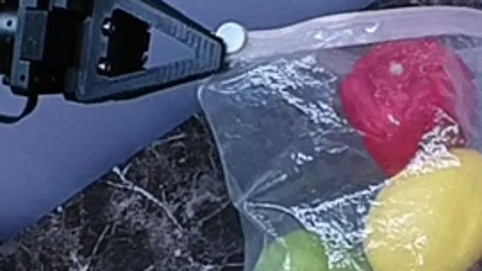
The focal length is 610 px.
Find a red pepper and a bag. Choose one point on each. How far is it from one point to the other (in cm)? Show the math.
Red pepper: at (411, 88), depth ≈ 29.2 cm
Bag: at (388, 136), depth ≈ 29.4 cm
Difference in the image plane ≈ 2.6 cm
Depth difference = 29.4 − 29.2 = 0.2 cm
Straight-line distance = √(difference in the image plane² + depth difference²) = √(2.6² + 0.2²) = 2.6 cm
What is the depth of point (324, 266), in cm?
28.7
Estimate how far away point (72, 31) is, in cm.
30.1
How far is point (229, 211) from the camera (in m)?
0.615
